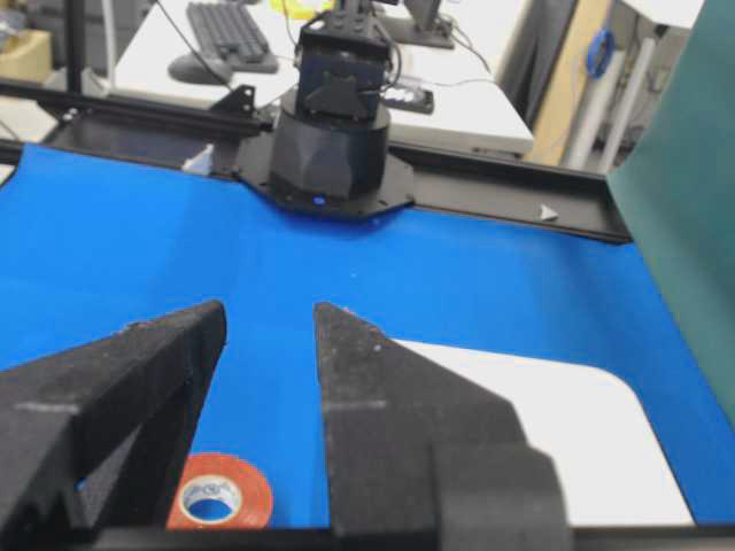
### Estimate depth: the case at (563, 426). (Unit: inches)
Roughly 19.1 inches.

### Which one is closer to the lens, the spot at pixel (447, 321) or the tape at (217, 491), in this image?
The tape at (217, 491) is closer.

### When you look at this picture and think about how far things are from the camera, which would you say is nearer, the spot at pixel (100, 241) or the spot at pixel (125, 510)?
The spot at pixel (125, 510) sits closer.

